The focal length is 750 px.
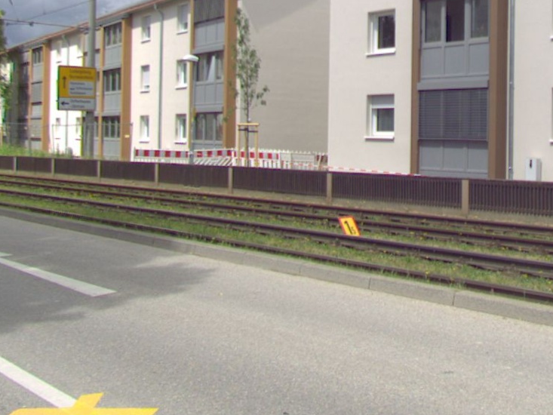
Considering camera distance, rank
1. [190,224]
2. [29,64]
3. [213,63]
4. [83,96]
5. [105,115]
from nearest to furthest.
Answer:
[190,224] → [83,96] → [213,63] → [105,115] → [29,64]

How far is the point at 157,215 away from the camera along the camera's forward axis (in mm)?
15146

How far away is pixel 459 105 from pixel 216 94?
43.8 ft

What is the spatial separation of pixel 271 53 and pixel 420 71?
1215cm

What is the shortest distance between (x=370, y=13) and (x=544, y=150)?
778cm

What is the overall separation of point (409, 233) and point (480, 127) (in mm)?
8892

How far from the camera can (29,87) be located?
59.2 metres

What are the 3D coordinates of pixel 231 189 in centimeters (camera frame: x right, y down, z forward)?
(-110, -49, 2030)

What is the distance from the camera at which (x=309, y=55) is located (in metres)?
33.5

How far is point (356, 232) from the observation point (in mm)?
12121

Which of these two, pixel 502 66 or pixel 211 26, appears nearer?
pixel 502 66

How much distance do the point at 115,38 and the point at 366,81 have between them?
2342cm

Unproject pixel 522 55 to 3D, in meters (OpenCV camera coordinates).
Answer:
(6.54, -3.90, 19.10)

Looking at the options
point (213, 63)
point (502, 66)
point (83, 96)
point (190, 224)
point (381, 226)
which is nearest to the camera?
point (381, 226)

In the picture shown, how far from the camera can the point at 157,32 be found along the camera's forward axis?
39277mm

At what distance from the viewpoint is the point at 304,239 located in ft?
38.1

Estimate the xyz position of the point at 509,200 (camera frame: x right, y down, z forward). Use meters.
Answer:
(4.20, -0.10, 13.19)

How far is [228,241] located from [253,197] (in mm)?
8095

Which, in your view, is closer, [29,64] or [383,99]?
[383,99]

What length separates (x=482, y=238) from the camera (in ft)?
35.4

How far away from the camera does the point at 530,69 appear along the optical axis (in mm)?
18920

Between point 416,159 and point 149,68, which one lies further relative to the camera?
point 149,68

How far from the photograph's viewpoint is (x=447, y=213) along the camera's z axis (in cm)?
1438
